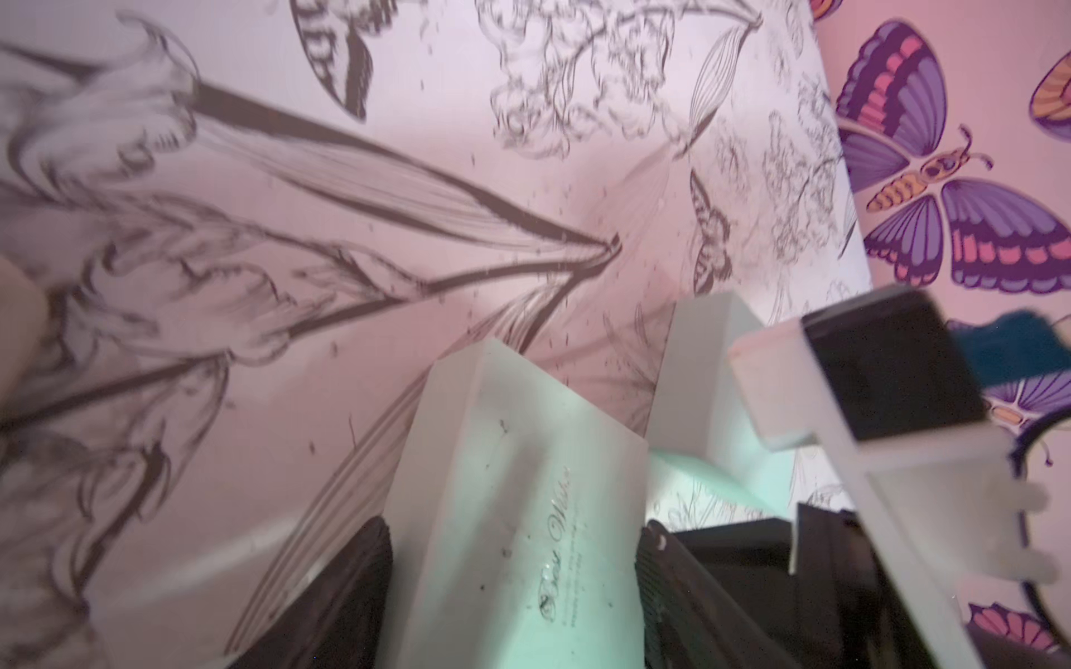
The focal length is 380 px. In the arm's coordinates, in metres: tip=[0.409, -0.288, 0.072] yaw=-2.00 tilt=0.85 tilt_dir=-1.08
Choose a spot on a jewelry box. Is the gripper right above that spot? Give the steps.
Jewelry box: pixel (522, 509)
Where the gripper would land: (504, 533)
Error right in the image ≈ 0.008 m
Error up in the image ≈ 0.005 m
Image right, in the arm's axes = (cos(yaw), sin(yaw)) = (cos(-2.00), sin(-2.00)) = (-0.416, -0.909)
Image up, in the arm's axes = (-sin(yaw), cos(yaw)) = (0.909, -0.416)
Move = error right * image right + error up * image up = 0.008 * (-0.416, -0.909) + 0.005 * (0.909, -0.416) = (0.001, -0.009) m
Goal = tip + move = (0.409, -0.288) + (0.001, -0.009) = (0.410, -0.297) m
Distance to move = sqrt(0.001^2 + (-0.009)^2) = 0.009 m
Lined up (within 0.02 m)? 0.009 < 0.02, so yes
